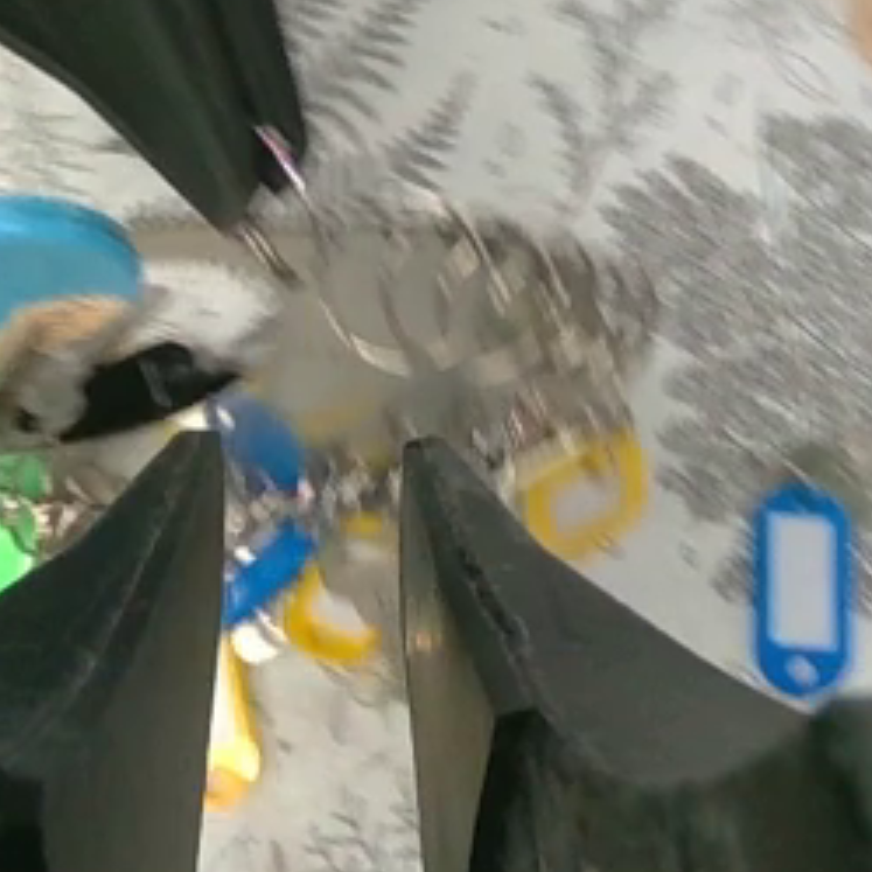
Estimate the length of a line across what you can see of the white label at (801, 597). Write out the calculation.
Real size ≈ 3.0 cm
Opposite edges: (798, 515), (804, 648)
Apparent size = √((804 − 798)² + (648 − 515)²) = 133 px
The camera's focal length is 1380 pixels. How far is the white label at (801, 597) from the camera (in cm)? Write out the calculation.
Depth = focal length × real size / apparent size = 1380 × 3.0 / 133 = 31.1 cm
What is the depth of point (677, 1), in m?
0.368
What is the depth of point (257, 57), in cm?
15.8
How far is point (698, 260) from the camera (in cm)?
34.6
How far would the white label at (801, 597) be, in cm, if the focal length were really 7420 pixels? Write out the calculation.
Depth = focal length × real size / apparent size = 7420 × 3.0 / 133 = 167.4 cm
